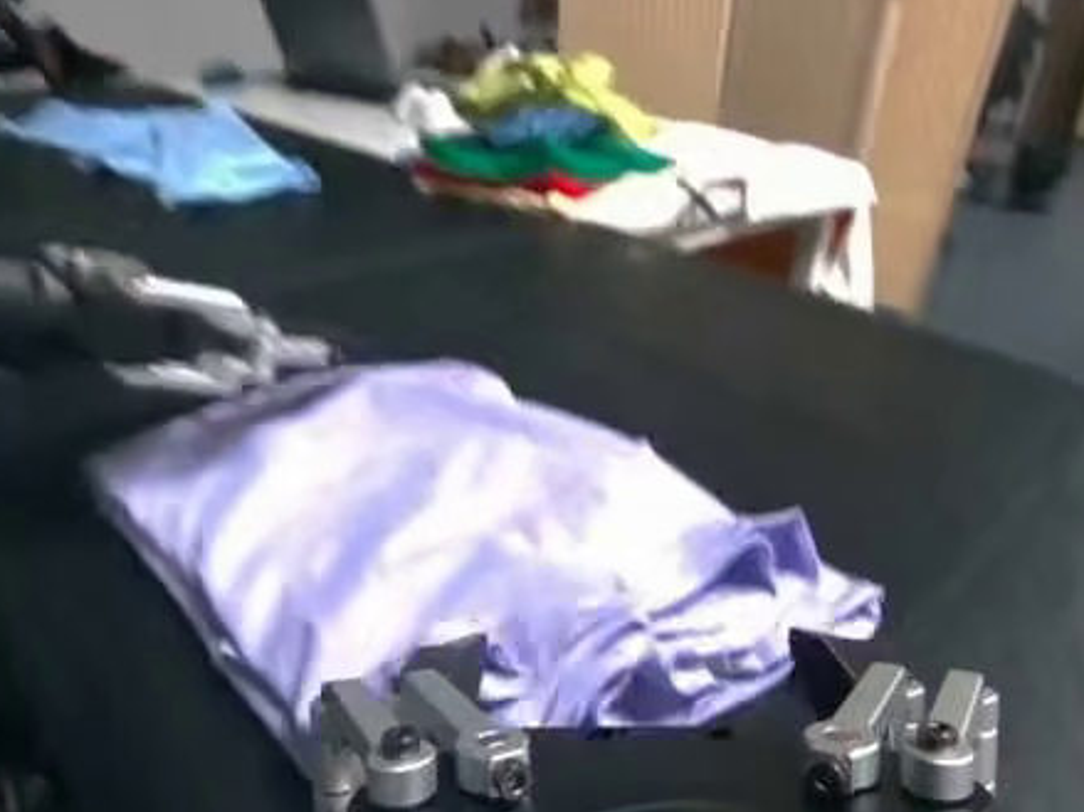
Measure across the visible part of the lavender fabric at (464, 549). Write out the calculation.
Physical size ≈ 25.1 cm
Endpoints: (159, 573), (807, 524)
Apparent size = √((807 − 159)² + (573 − 524)²) = 650 px
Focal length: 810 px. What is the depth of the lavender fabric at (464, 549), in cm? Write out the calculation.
Distance = focal length × physical size / apparent size = 810 × 25.1 / 650 = 31.3 cm
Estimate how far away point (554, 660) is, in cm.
26.1
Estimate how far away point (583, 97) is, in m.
0.928
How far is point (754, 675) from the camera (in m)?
0.286
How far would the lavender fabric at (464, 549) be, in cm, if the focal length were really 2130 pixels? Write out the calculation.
Distance = focal length × physical size / apparent size = 2130 × 25.1 / 650 = 82.3 cm
